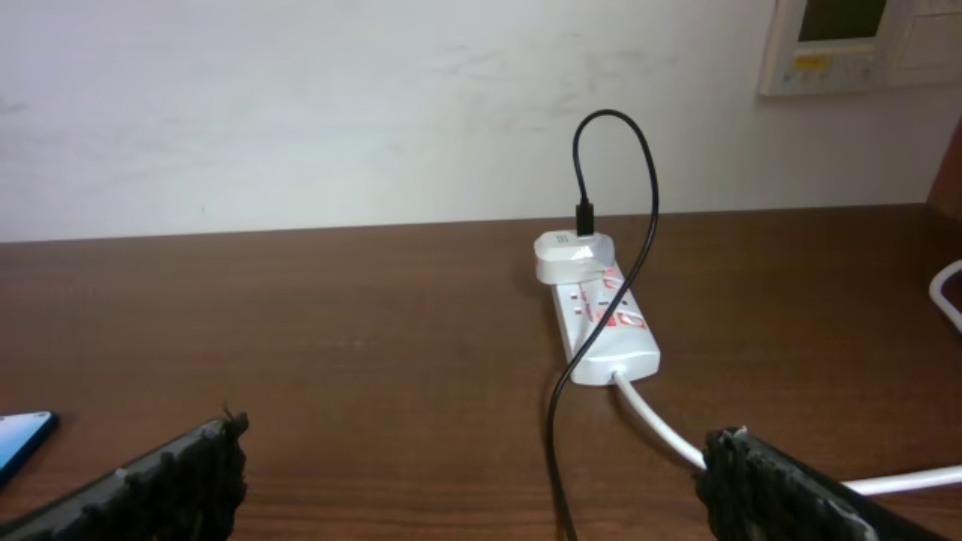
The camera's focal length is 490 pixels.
[INFO] remaining fingertip advance to the phone: 7.3 inches.
[INFO] the phone offset from gripper (L/R): 12.3 inches to the left.
